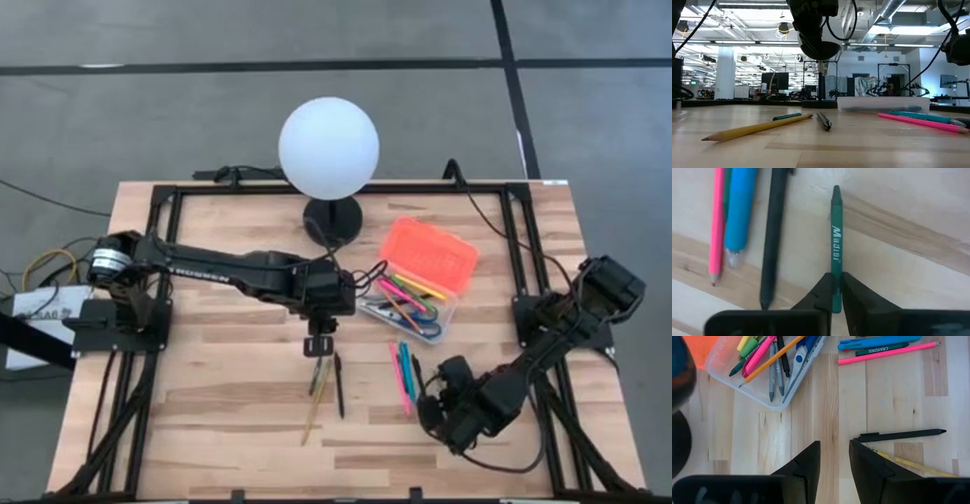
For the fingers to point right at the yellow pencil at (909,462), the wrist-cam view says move down.
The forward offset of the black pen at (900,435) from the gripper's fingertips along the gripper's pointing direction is 0.115 metres.
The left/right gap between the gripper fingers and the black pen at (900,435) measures 0.110 metres to the right.
